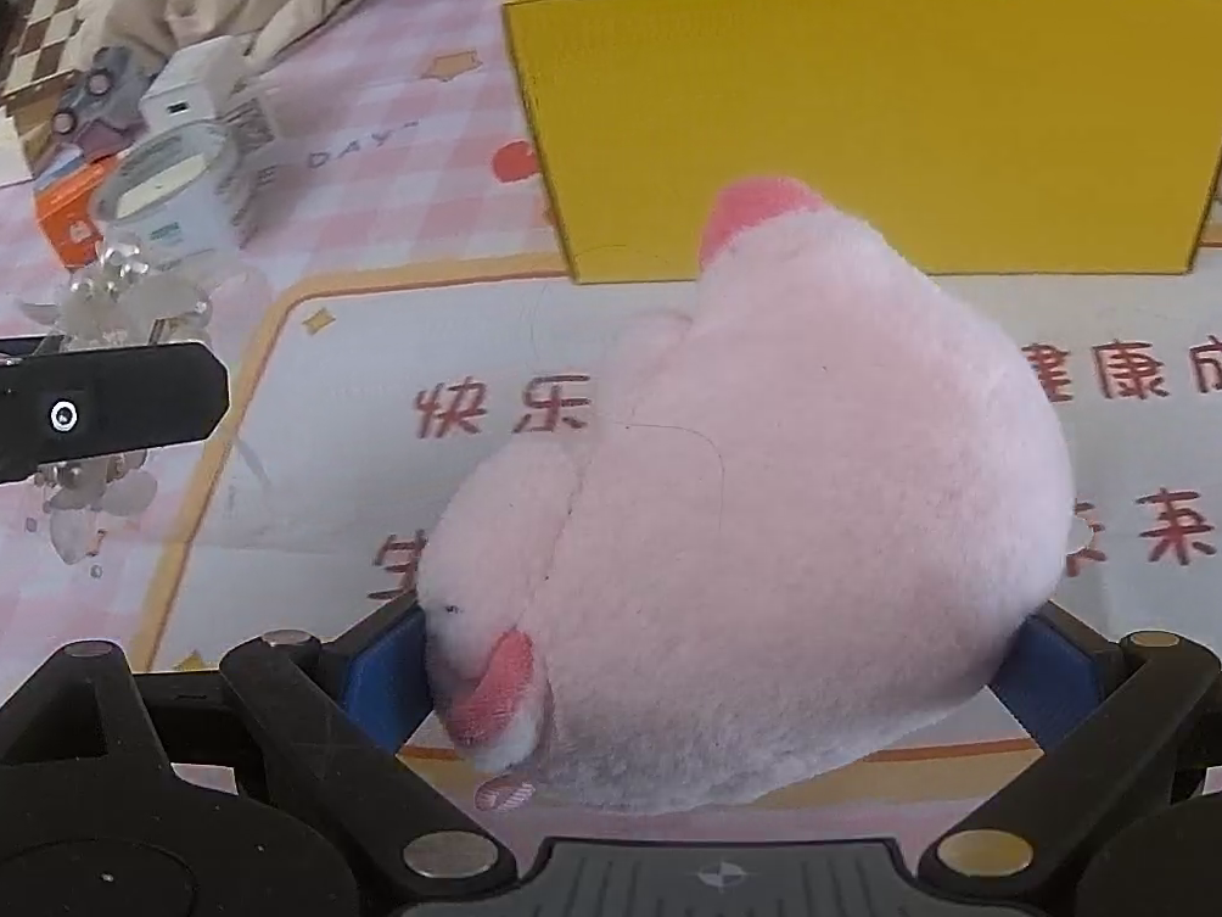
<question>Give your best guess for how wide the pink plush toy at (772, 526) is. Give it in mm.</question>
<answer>About 60 mm</answer>
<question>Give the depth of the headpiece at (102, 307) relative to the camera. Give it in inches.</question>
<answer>About 6.4 in</answer>
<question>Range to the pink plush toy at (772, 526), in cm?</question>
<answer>About 10.6 cm</answer>
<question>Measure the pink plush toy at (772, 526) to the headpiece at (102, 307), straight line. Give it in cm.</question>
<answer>About 15.1 cm</answer>
